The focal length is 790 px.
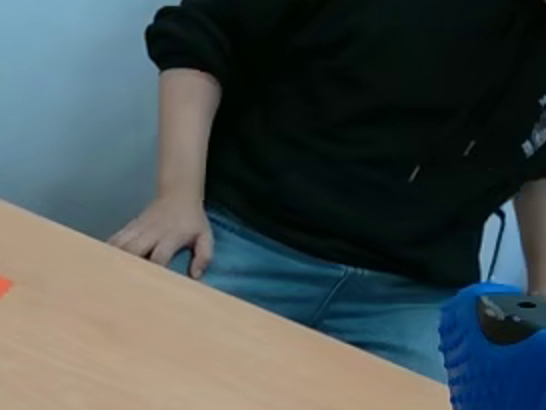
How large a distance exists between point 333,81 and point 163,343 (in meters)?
0.416

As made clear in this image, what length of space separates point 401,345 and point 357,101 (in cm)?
30.1

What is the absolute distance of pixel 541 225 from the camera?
3.628ft

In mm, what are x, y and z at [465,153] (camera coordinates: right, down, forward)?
(229, -60, 945)

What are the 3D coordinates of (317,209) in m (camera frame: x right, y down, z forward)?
(0.053, 0.007, 0.946)

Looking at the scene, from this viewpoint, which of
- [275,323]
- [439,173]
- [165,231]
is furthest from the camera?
[439,173]

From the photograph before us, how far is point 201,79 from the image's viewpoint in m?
0.938

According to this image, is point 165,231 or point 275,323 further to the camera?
point 165,231

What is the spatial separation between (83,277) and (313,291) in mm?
380

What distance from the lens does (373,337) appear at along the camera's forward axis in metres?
0.964

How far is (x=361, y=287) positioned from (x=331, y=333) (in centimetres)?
6.9

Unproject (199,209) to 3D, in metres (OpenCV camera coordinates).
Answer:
(-0.085, 0.006, 0.908)

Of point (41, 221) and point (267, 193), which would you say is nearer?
point (41, 221)

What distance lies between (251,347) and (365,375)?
0.335 ft

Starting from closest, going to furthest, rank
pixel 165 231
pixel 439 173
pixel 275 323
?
pixel 275 323 < pixel 165 231 < pixel 439 173

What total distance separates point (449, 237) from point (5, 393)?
618 mm

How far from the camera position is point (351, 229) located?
0.949 metres

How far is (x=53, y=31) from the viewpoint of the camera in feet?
3.552

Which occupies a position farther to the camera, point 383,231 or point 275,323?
point 383,231

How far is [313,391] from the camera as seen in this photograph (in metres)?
0.625

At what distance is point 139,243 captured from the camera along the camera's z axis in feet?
2.800

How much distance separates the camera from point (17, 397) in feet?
1.745

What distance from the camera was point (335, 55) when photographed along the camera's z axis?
2.968 feet
